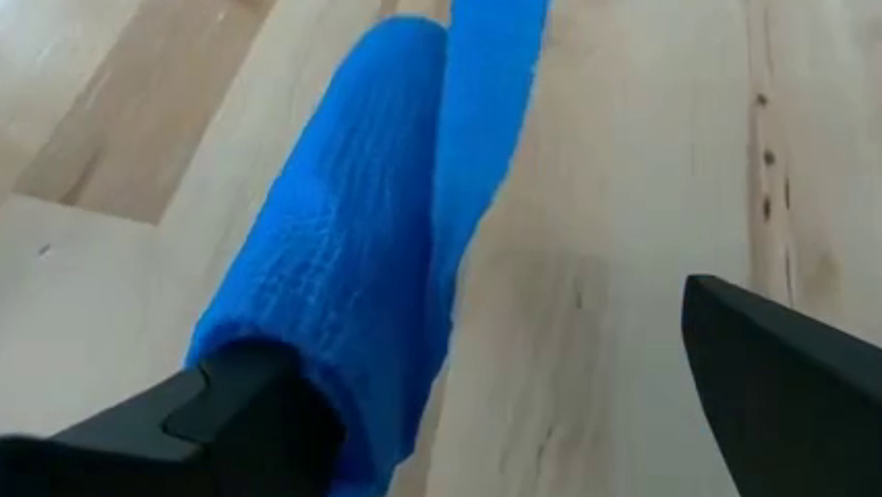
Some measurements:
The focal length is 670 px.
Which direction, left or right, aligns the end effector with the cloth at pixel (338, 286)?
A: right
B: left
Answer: B: left
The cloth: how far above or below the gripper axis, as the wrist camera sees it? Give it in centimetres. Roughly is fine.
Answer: up 1 cm
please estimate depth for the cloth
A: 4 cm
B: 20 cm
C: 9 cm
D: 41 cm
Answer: C: 9 cm
